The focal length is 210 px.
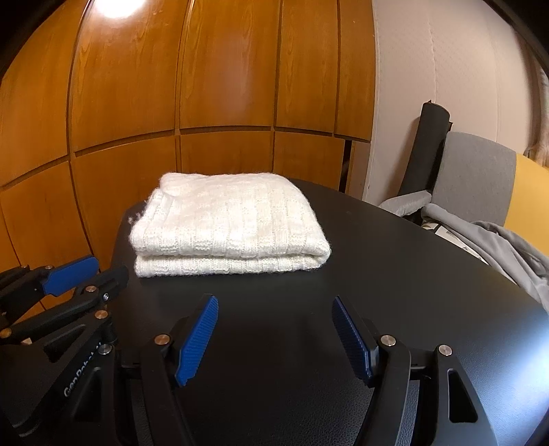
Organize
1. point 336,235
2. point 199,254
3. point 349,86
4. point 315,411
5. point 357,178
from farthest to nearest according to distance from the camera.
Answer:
point 357,178
point 349,86
point 336,235
point 199,254
point 315,411

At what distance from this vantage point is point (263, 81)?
0.696m

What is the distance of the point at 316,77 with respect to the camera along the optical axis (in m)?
0.794

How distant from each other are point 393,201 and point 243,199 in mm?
508

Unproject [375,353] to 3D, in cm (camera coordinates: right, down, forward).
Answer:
(4.1, 4.6, 6.8)

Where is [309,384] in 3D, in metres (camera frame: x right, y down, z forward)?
(0.027, 0.113, 0.135)

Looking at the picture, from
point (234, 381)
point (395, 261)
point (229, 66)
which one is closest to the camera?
point (234, 381)

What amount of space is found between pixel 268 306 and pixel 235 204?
139 mm

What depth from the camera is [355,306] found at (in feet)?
0.664

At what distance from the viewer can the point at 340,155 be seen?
42.04 inches

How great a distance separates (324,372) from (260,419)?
65 millimetres

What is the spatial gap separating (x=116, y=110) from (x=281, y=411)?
865 millimetres

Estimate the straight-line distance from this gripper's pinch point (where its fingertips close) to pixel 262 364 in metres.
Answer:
0.072

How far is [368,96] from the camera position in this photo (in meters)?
1.017

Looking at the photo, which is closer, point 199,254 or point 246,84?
point 199,254

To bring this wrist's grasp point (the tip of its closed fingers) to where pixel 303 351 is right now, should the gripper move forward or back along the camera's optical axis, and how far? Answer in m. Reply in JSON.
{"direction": "forward", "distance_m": 0.035}

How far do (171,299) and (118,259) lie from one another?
0.150 metres

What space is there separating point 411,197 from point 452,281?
21.32 inches

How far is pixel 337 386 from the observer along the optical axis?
13.0 centimetres

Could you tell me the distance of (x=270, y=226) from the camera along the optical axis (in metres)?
0.258

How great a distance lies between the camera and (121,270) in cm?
13.1

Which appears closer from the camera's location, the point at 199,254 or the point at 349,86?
the point at 199,254

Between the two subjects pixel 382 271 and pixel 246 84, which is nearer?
pixel 382 271

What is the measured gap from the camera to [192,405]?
0.113 metres

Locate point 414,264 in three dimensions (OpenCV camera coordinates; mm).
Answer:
(209, 36, 262)

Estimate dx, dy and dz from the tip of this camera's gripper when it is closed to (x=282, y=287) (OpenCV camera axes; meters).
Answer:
(0.008, 0.018, 0.108)

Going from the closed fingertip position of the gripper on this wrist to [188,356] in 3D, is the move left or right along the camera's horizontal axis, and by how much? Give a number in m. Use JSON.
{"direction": "left", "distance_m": 0.036}
